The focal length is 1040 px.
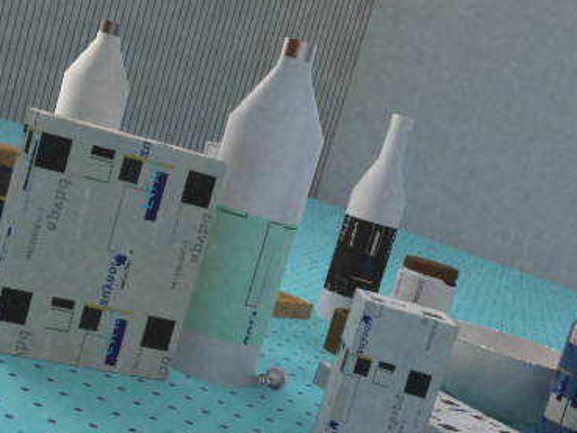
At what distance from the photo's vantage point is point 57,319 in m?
0.825

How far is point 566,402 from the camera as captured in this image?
102.9cm

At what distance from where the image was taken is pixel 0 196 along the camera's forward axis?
915 millimetres

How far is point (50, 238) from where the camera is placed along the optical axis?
0.811 metres

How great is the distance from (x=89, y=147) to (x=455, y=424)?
411mm

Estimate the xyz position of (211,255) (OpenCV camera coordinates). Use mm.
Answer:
(-68, 34, 918)

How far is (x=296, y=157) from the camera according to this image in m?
0.913

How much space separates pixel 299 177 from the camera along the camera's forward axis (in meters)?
0.921

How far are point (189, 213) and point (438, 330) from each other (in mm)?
223

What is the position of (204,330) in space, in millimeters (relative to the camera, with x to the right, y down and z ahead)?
(-75, 101, 918)

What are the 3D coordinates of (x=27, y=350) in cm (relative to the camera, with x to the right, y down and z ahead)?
(-21.0, 10.8, 81.9)

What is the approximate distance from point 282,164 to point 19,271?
247mm

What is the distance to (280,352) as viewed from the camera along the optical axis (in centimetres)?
115.0

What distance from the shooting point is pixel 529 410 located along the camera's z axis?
1.120 meters

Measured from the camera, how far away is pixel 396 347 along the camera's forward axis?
0.791m
